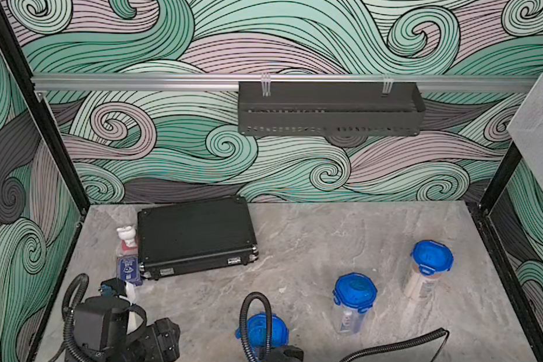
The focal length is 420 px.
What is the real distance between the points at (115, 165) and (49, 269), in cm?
32.4
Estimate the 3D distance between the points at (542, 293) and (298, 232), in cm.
62.2
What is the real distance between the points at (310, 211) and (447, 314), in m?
0.46
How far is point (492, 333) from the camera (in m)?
0.97
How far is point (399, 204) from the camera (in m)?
1.25
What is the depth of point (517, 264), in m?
1.15
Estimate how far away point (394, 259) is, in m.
1.12
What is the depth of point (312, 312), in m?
1.02
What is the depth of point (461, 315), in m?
1.00
